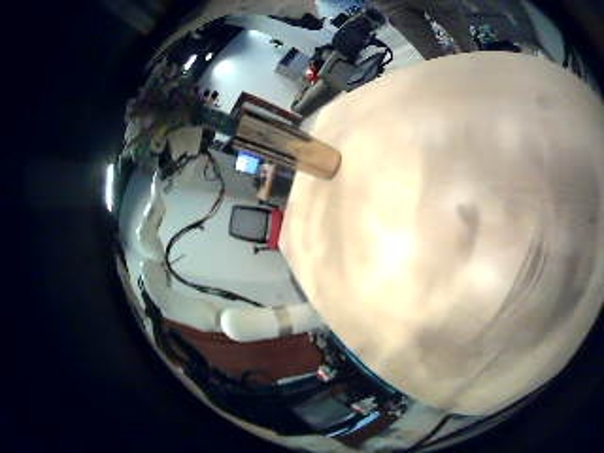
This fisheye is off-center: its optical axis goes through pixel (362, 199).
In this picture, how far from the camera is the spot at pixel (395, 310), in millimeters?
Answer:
161 mm
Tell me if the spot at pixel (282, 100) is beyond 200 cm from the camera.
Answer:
Yes
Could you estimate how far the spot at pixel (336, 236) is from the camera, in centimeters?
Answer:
28.1 cm
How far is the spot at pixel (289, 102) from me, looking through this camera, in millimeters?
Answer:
3014 mm
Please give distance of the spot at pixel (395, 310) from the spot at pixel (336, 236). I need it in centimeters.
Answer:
17.3 cm
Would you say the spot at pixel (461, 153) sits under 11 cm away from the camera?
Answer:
No
